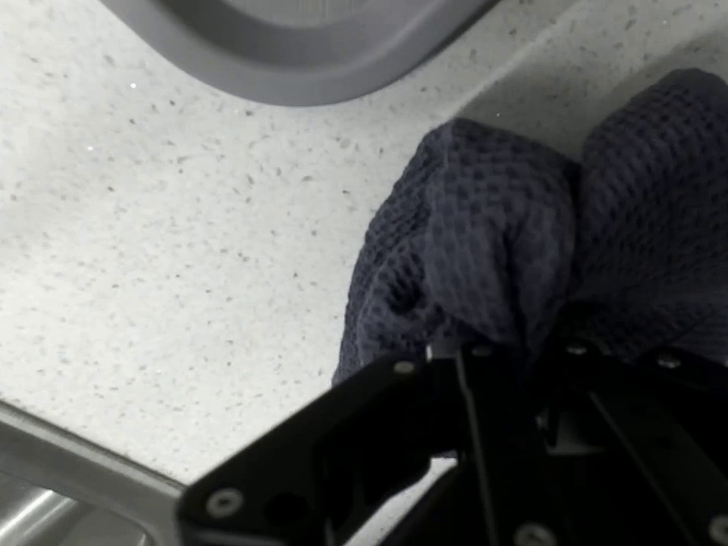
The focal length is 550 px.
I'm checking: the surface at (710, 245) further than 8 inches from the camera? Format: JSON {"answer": false}
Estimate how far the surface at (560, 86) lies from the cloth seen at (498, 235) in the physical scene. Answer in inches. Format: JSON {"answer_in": 3.6}
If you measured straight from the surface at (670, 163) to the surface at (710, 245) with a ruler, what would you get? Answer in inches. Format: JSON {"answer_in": 1.0}
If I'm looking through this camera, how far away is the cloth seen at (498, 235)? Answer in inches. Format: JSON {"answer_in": 5.1}
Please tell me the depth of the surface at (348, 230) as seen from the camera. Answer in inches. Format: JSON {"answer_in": 8.6}
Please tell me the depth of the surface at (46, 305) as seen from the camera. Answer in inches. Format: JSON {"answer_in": 9.0}
